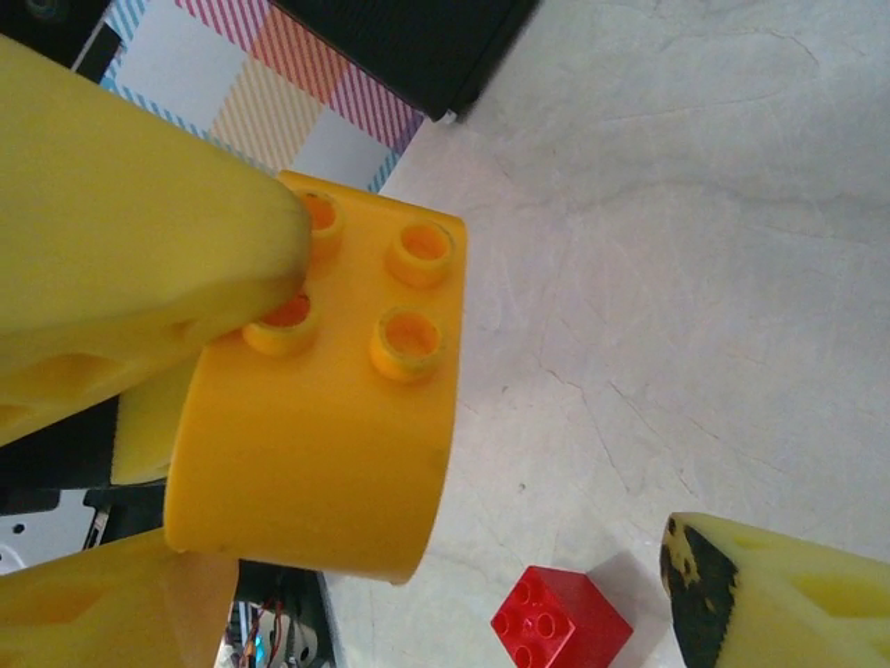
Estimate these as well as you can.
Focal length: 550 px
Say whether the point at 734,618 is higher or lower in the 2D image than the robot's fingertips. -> lower
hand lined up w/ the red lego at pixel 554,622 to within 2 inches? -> no
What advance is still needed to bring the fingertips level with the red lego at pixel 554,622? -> 3 inches
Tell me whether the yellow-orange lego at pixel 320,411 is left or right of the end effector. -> left
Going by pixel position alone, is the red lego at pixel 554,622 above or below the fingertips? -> below
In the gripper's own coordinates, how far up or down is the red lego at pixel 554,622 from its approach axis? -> down by 4 inches
